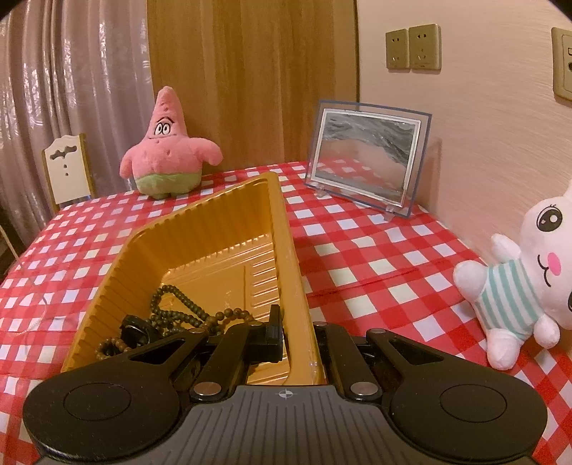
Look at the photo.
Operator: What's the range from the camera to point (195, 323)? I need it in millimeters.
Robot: Point (195, 323) sits about 209 mm away.
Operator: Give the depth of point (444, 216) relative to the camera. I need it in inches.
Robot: I'd estimate 15.6 in.
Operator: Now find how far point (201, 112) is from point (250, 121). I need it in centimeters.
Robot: The distance is about 12.1 cm.
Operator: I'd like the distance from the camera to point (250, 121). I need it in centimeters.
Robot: The camera is 58.8 cm from point (250, 121).
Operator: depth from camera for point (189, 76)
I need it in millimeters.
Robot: Approximately 494 mm.
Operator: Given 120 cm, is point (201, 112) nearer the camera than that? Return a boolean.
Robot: true
